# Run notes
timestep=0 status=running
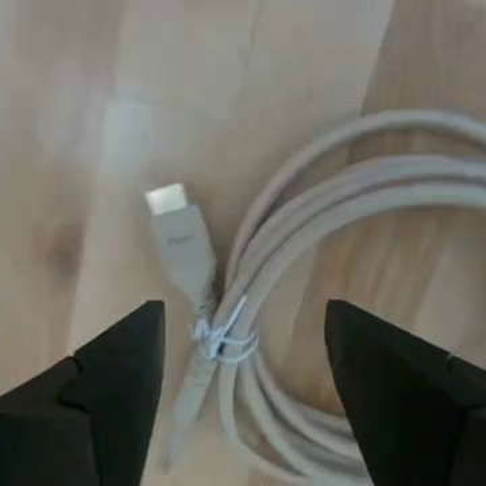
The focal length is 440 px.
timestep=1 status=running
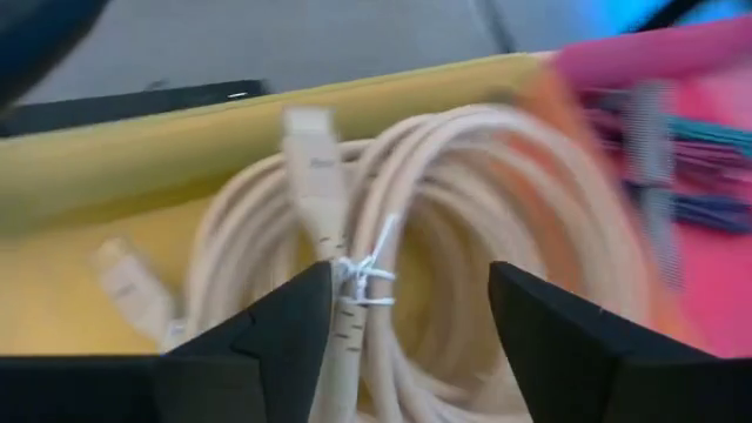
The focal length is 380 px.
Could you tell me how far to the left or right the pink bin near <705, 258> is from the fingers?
right: 8.5in
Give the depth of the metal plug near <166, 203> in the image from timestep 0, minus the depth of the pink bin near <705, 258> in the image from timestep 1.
-3.8in
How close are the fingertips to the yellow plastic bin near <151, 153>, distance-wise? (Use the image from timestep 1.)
4.9in
